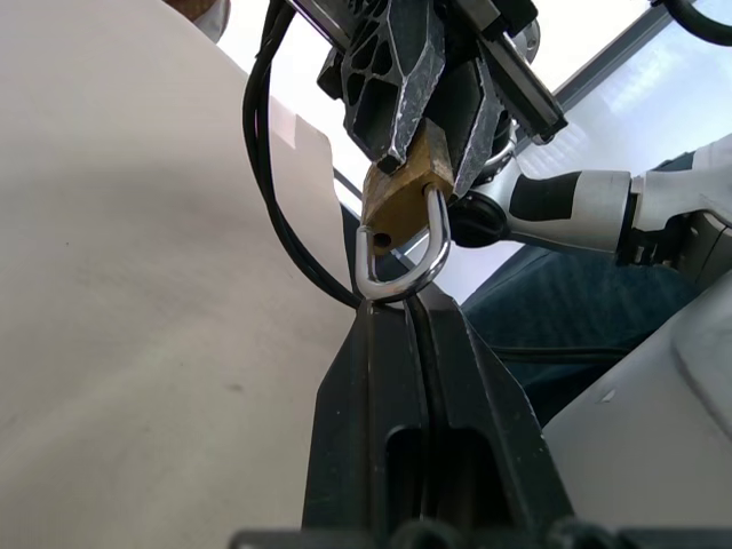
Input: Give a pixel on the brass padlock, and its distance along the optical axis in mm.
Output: x=403, y=198, 92mm
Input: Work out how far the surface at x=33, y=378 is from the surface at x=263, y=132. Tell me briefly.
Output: Just about 130mm.
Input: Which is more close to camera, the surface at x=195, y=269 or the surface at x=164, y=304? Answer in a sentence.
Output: Pretty sure it's the surface at x=164, y=304.
